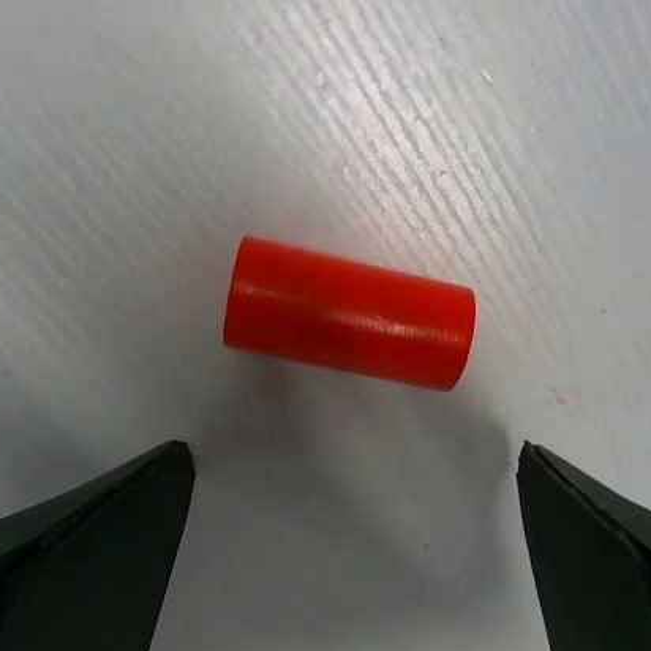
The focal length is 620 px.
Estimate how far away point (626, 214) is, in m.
0.145
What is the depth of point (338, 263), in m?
0.129
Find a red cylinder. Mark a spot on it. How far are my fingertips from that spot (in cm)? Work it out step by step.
Where the fingertips would meet: at (353, 457), depth ≈ 14.9 cm
Red cylinder: at (307, 307), depth ≈ 12.3 cm
Ahead = object depth - fingertip depth = 12.3 - 14.9 = -2.6 cm
Right of the fingertips ≈ -0.8 cm
Down from the fingertips ≈ -3.3 cm
Straight-line distance = √(ahead² + right² + down²) = √((-2.6)² + (-0.8)² + (-3.3)²) = 4.3 cm
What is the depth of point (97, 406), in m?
0.144
